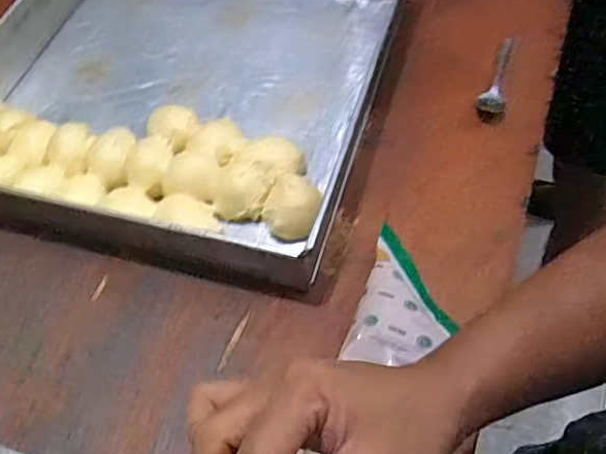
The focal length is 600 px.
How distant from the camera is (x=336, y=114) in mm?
624

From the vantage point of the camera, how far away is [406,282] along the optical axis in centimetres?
47.9

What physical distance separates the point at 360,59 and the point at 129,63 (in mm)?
273

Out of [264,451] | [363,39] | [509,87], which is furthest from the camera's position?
[363,39]

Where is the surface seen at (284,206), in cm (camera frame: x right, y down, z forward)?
(-1.6, -1.7, 51.8)

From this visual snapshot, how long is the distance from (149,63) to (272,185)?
0.888ft

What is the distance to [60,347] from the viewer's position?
1.624 feet

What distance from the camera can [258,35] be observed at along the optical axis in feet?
2.311

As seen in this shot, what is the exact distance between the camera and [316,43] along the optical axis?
698mm

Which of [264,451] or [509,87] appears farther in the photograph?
[509,87]

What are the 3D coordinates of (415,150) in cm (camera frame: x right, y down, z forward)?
(11.2, -7.7, 60.1)

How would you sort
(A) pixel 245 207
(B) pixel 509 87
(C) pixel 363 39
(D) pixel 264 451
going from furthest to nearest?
1. (C) pixel 363 39
2. (B) pixel 509 87
3. (A) pixel 245 207
4. (D) pixel 264 451

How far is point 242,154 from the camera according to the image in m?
0.565

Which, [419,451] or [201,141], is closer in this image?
[419,451]

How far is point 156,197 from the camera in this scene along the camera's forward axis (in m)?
0.559

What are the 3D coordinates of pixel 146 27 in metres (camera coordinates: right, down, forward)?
(-0.194, -0.247, 0.739)

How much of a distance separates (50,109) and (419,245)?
0.430m

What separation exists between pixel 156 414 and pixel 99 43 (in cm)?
47.0

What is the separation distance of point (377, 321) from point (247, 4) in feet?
1.531

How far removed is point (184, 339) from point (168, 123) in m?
0.227

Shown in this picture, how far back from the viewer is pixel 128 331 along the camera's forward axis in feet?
1.622

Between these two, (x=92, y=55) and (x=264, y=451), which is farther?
(x=92, y=55)

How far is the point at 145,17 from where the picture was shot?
74.8cm
